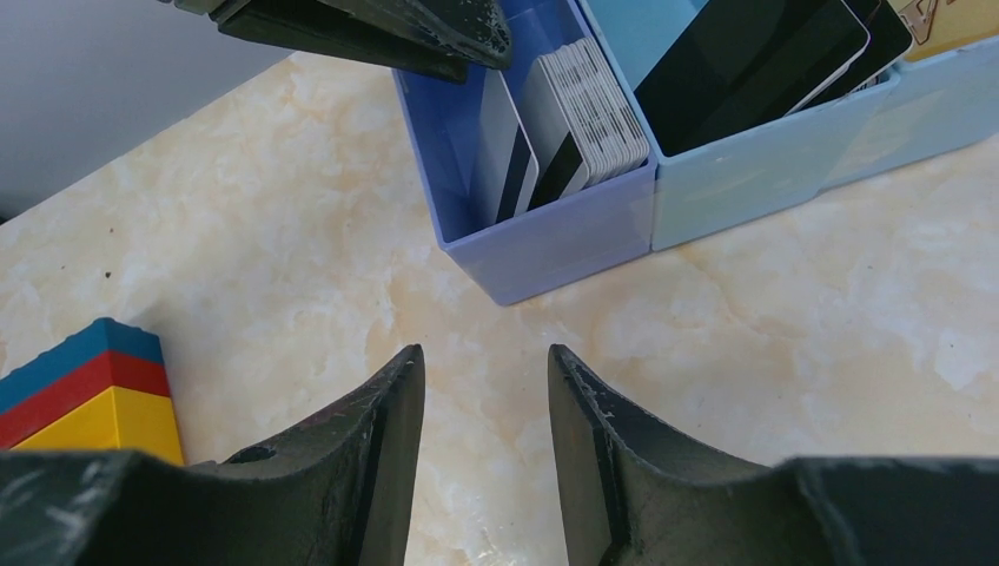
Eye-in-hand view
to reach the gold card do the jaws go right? yes
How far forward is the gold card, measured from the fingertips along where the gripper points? 9.0 centimetres
